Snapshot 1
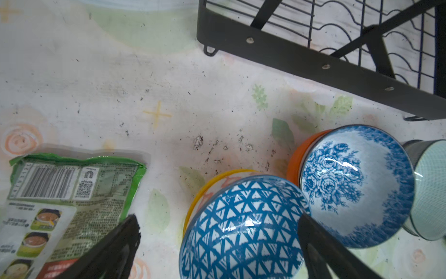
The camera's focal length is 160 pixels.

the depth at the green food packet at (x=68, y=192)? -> Approx. 154mm.
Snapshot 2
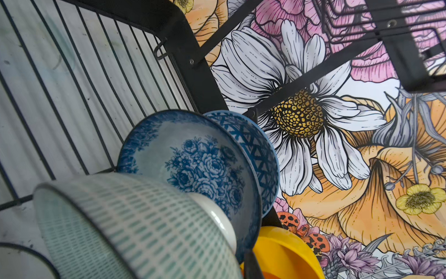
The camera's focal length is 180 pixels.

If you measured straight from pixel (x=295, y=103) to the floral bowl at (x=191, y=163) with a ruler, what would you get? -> Approx. 238mm.
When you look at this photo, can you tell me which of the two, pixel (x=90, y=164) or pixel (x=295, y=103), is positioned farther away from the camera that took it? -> Pixel (x=295, y=103).
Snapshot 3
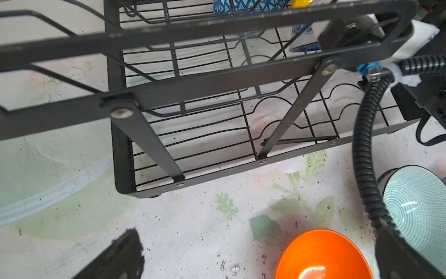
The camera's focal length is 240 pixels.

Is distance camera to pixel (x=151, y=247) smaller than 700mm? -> Yes.
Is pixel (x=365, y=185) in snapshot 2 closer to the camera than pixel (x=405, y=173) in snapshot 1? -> No.
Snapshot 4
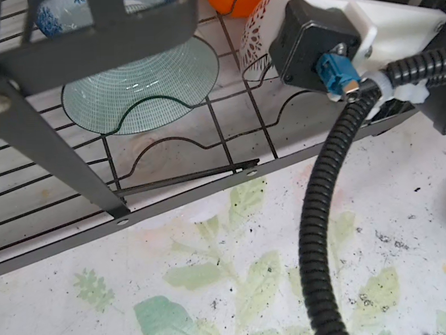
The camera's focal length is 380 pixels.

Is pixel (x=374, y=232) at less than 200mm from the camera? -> No.
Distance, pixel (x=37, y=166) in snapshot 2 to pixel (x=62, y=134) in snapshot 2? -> Approx. 28mm.
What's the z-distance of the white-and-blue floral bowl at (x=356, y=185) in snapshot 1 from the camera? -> Approx. 211mm.
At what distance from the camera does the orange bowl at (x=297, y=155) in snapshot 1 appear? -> Approx. 187mm.
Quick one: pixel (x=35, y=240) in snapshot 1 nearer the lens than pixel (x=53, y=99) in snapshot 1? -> Yes.
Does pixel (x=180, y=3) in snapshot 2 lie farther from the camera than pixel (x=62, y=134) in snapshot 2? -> Yes.
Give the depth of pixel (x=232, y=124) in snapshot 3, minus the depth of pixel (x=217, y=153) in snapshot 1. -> 139mm.
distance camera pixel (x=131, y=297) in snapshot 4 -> Approx. 309mm.
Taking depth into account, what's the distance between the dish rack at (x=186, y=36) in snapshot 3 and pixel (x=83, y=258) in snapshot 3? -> Approx. 316mm.
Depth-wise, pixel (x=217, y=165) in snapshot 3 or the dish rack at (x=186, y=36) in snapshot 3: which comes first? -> The dish rack at (x=186, y=36) in snapshot 3.
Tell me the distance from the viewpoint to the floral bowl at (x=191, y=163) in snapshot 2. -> Approx. 177mm.
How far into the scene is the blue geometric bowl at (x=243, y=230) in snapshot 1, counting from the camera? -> Approx. 183mm.
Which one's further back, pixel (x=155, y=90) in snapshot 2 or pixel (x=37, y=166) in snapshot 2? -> Pixel (x=155, y=90) in snapshot 2.
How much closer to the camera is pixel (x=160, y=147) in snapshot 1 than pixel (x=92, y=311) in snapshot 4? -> 107mm.
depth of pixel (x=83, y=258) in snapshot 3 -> Approx. 314mm.
